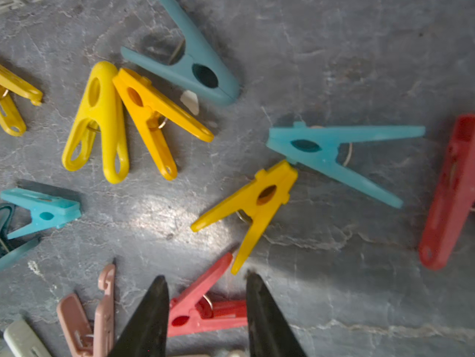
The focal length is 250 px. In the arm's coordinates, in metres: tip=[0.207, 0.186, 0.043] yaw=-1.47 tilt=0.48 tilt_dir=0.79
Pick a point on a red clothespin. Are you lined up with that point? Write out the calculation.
Red clothespin: pixel (203, 312)
Going straight down, the gripper lands at: (224, 251)
Gap right in the image ≈ -0.009 m
Gap up in the image ≈ -0.030 m
Image right, in the arm's axes = (cos(yaw), sin(yaw)) = (cos(-1.47), sin(-1.47)) = (0.101, -0.995)
Image up, in the arm's axes = (-sin(yaw), cos(yaw)) = (0.995, 0.101)
Move = gap right · image right + gap up · image up = -0.009 · (0.101, -0.995) + (-0.030) · (0.995, 0.101) = (-0.031, 0.006) m
Goal = tip + move = (0.207, 0.186) + (-0.031, 0.006) = (0.176, 0.192) m
Length of the move = √((-0.031)² + 0.006²) = 0.032 m
Lined up (within 0.02 m)? 0.032 ≥ 0.02, so no
